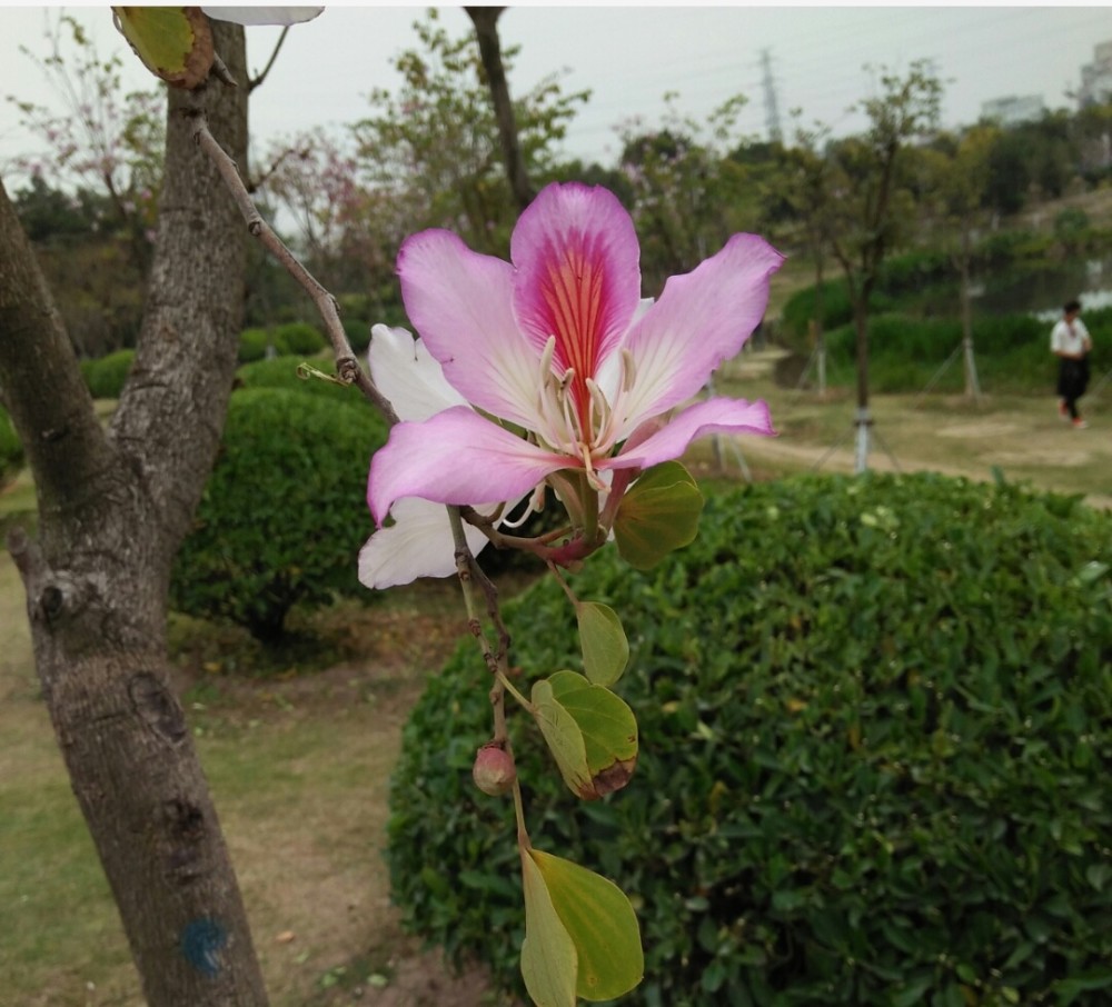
**Camera distance of the bauhinia flower at 564,357?
A. 41.7 centimeters
B. 59.6 centimeters**
A

**Okay, and how long is the bauhinia flower at 564,357?
A. 18.2 centimeters
B. 6.5 centimeters
C. 30.4 centimeters
D. 10.9 centimeters**
D

**Depth of the twig at 293,269 from the viewer?
A. 42.3 centimeters
B. 21.3 centimeters**
A

